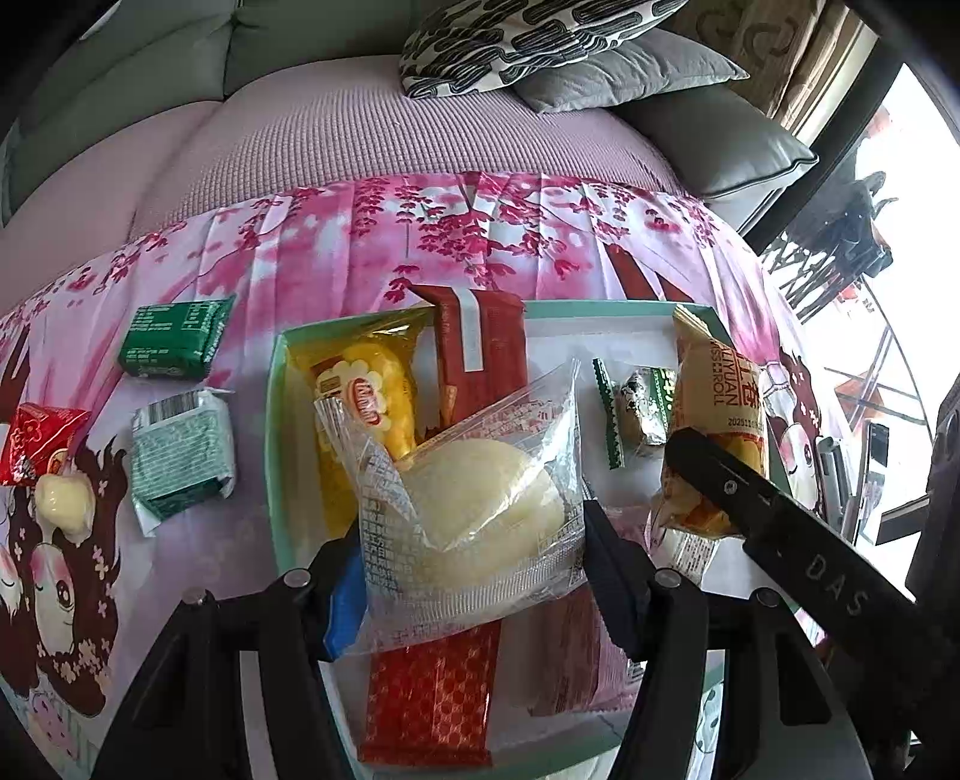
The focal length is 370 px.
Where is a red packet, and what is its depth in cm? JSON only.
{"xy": [428, 699], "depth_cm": 12.3}
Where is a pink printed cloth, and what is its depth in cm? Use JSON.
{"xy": [301, 255], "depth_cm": 21.7}
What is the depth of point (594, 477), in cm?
19.1
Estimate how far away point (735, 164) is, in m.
0.352
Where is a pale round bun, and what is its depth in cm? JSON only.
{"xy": [488, 504], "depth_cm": 9.3}
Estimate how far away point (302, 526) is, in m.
0.149
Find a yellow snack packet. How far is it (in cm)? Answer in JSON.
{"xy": [718, 393], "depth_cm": 12.8}
